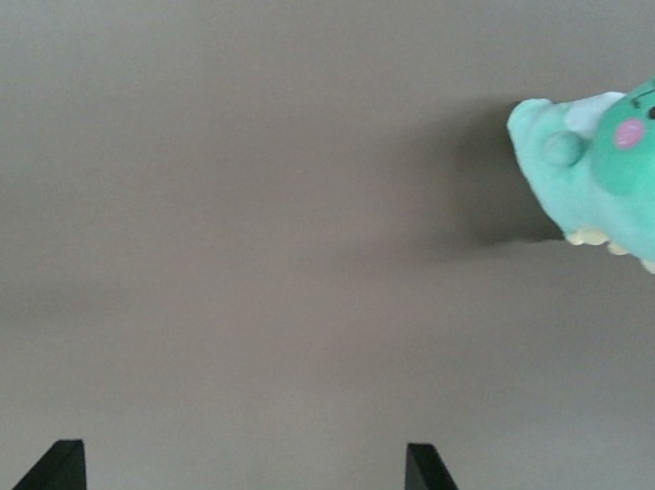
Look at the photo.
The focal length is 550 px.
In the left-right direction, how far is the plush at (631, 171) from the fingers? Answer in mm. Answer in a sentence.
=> The left-right offset of the plush at (631, 171) with respect to the end effector is 220 mm right.
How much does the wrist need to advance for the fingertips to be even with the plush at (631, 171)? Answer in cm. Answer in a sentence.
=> Depth-wise, along the approach, the plush at (631, 171) lies in front of the fingers by 17.2 cm.
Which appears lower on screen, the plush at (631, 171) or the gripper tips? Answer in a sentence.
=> The gripper tips are lower in the image.
